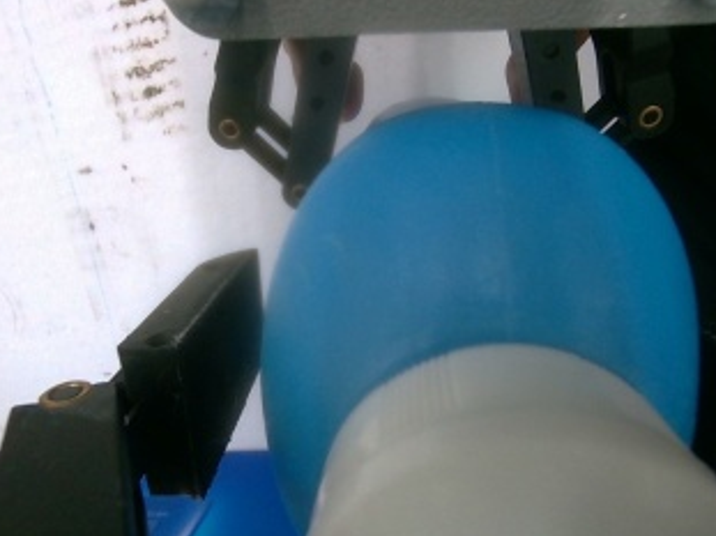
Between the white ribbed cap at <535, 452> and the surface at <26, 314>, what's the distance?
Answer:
Approximately 13.6 in.
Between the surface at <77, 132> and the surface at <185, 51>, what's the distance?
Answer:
Approximately 3.1 in.
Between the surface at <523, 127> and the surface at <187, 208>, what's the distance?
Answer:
Approximately 9.5 in.
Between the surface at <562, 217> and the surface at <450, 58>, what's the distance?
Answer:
Approximately 8.0 in.
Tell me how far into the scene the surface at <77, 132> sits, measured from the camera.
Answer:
Approximately 11.0 in.
